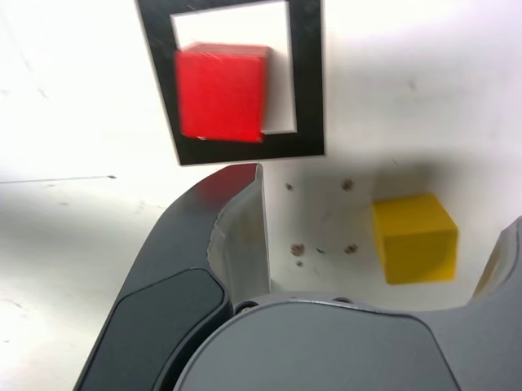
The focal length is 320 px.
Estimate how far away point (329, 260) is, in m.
0.247
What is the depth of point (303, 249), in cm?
24.5
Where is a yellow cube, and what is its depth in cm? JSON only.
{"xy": [416, 232], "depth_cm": 18.1}
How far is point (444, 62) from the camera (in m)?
0.169
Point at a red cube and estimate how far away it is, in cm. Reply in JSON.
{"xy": [222, 77], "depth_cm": 14.4}
